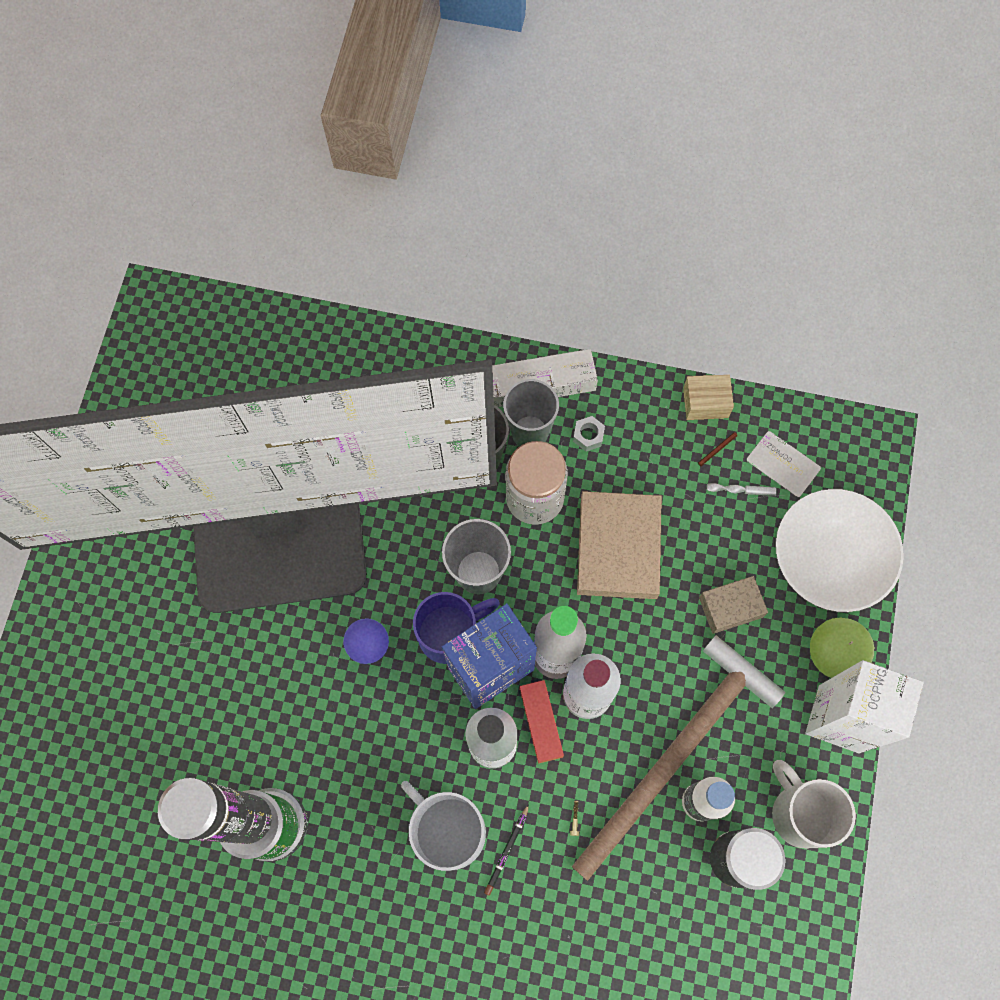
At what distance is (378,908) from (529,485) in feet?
1.778

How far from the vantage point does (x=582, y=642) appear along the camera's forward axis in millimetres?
1357

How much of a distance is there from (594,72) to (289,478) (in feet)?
5.930

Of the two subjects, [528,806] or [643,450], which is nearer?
[528,806]

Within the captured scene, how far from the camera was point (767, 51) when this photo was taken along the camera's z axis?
9.081 feet

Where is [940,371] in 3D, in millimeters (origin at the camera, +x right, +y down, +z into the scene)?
(947, -276, 2523)

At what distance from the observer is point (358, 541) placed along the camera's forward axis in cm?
153.8

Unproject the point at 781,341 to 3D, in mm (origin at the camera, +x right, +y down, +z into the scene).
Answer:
(611, -344, 2547)

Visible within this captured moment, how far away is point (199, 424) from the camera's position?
112.5cm

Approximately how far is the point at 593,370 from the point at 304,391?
1.911 ft

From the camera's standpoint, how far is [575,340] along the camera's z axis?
8.371 ft

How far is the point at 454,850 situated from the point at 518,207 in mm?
1639

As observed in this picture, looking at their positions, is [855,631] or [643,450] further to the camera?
[643,450]

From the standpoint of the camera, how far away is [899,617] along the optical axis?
2365 millimetres

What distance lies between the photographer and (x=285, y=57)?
2775 millimetres

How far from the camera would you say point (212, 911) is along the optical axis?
55.62 inches

